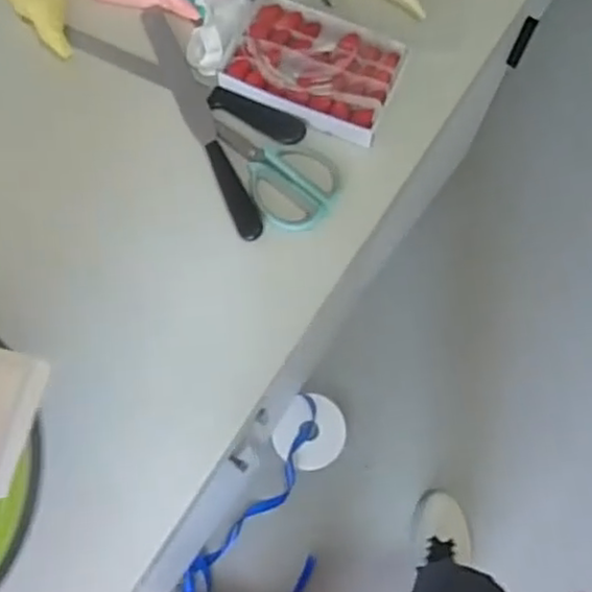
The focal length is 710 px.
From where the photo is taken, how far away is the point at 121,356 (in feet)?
2.279

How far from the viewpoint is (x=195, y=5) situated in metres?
0.817

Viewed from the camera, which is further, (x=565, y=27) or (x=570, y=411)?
(x=565, y=27)

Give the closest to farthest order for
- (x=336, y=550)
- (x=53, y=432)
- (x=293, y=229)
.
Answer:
(x=53, y=432) < (x=293, y=229) < (x=336, y=550)

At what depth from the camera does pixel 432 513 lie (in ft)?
4.573

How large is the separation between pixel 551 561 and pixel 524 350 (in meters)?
0.460

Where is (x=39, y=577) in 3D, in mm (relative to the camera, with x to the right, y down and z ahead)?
(-214, 234, 614)

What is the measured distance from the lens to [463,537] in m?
1.375

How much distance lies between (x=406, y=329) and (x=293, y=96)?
3.137ft

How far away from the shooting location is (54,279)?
2.335 feet

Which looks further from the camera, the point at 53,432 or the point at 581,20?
the point at 581,20

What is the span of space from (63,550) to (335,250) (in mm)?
383

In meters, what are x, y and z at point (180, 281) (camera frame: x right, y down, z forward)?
(-0.118, -0.016, 0.728)

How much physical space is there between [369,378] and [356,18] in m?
0.948

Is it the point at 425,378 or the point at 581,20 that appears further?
the point at 581,20

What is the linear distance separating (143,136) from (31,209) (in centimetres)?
14.4

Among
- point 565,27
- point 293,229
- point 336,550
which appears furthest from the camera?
point 565,27

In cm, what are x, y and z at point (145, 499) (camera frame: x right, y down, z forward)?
(-14.0, 18.8, 68.1)

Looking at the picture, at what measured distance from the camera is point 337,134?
773mm

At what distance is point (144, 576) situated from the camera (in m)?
0.683

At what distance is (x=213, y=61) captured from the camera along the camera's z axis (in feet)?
2.615

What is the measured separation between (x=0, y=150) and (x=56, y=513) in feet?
1.280

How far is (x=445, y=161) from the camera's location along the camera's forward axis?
59.05 inches
